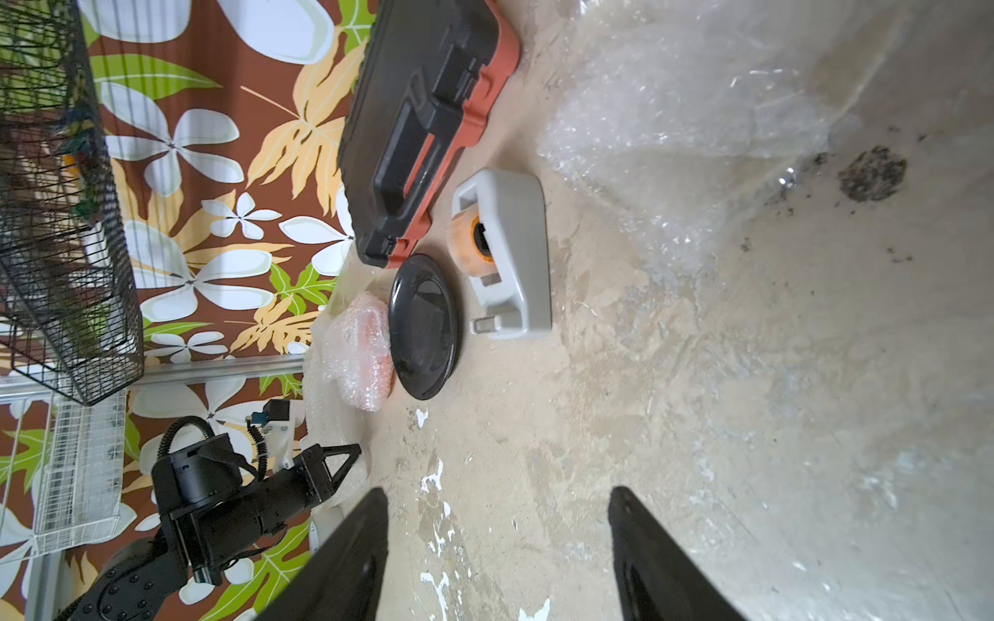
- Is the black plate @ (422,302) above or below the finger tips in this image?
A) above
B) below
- A) above
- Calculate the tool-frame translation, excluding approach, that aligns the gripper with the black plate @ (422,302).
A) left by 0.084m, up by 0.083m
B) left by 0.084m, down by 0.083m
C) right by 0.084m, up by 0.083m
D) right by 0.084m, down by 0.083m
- B) left by 0.084m, down by 0.083m
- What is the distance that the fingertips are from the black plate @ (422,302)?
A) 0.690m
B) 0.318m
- B) 0.318m
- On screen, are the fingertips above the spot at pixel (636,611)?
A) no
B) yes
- B) yes
